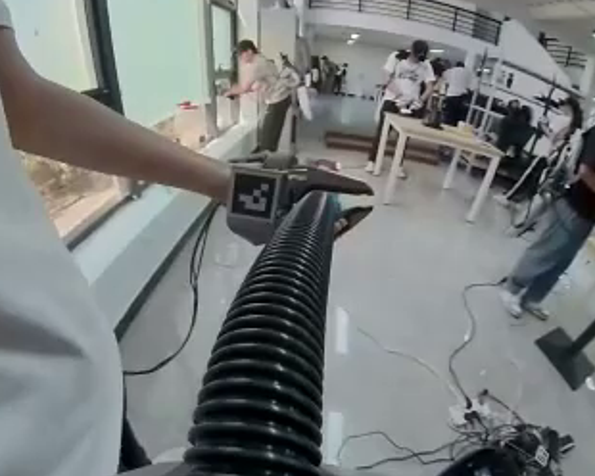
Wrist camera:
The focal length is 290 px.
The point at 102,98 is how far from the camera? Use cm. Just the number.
140.6
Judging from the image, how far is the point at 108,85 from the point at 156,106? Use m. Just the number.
0.672
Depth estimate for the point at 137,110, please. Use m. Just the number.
1.822
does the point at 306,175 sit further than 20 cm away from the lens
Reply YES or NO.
YES.
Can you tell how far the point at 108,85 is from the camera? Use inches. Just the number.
55.0
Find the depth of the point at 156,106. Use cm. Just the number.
205.4
